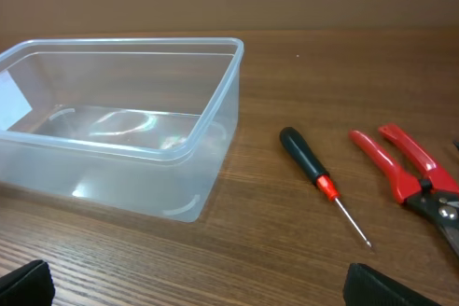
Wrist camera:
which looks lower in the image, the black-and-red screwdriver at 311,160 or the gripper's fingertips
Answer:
the gripper's fingertips
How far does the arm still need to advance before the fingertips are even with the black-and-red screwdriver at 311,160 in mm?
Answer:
196
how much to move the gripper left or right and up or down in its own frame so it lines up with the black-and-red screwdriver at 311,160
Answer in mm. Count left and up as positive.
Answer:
[-106, -44]
